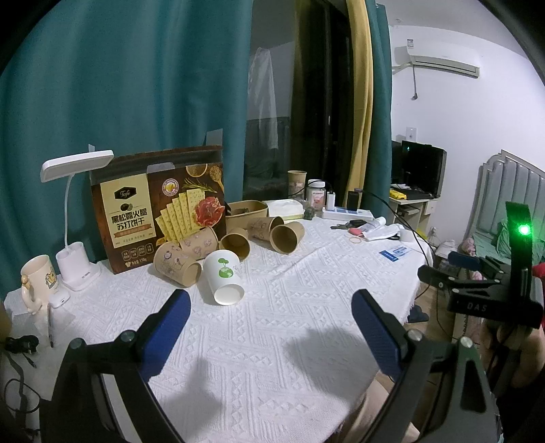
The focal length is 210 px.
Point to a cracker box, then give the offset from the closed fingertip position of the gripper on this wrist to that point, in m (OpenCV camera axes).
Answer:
(158, 213), offset (-0.256, -0.079, 0.304)

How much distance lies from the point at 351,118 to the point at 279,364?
1230mm

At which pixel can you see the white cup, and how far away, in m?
[224, 276], 0.341 m

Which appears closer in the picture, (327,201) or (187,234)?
(187,234)

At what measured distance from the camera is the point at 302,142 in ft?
4.27

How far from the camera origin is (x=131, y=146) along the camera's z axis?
427mm

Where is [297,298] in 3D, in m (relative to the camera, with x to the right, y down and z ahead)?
(0.052, 0.122, 0.375)

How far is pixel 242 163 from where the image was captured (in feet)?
2.10

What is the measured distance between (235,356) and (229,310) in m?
0.10

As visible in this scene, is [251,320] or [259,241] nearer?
[251,320]

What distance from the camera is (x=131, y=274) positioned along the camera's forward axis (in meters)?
0.40

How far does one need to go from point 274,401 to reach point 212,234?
1.230 feet

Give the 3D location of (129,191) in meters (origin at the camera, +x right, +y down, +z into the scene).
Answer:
(-0.302, -0.089, 0.372)

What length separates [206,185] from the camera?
500 millimetres

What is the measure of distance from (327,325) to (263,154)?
4.406 feet

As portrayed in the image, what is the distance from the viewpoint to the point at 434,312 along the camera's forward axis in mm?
1153

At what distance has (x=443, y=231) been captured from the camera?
160.9 cm

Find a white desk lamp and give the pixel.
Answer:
(74, 264)

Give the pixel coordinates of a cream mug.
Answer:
[36,283]

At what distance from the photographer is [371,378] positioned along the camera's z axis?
0.21 metres
